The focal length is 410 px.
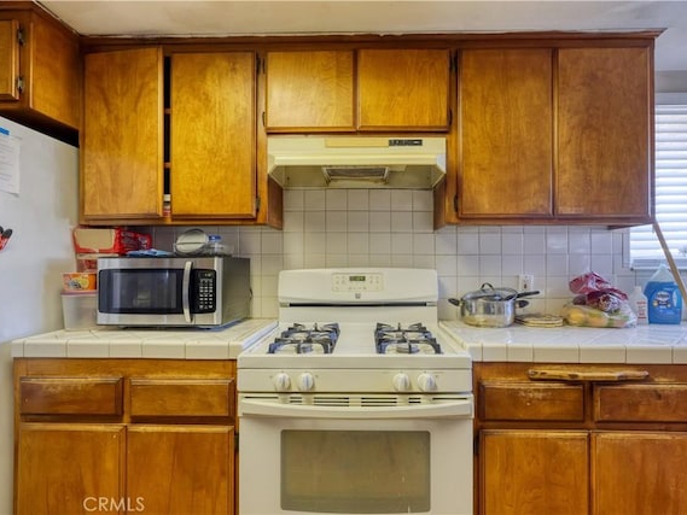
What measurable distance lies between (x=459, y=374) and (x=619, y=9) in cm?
151

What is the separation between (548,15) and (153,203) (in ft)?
5.82

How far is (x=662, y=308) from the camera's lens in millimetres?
1883

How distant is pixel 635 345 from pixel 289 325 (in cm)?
135

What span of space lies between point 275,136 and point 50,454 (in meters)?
1.44

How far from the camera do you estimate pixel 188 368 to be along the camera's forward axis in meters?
1.44

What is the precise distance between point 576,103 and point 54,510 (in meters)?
2.51

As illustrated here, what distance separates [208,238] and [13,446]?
3.30ft

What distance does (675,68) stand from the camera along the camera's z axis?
2.02 m

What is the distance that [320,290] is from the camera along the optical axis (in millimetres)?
1923

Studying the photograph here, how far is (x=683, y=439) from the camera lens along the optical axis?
1.34 meters

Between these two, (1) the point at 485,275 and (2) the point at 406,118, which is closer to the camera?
(2) the point at 406,118

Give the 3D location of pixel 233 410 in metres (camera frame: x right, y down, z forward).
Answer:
(-0.38, 0.53, 1.42)

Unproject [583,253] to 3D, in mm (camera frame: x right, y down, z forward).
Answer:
(1193, -18, 2018)

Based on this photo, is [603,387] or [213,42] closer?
[603,387]

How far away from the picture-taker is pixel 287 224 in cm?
207

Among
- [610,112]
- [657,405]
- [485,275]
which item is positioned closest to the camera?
[657,405]

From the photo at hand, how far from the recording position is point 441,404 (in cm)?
130

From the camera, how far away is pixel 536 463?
137 centimetres

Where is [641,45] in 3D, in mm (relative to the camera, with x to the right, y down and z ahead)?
(1242, -885, 1689)

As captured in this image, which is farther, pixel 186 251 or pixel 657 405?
pixel 186 251

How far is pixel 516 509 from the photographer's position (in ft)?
4.49

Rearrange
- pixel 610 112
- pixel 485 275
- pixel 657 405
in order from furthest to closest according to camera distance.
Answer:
1. pixel 485 275
2. pixel 610 112
3. pixel 657 405
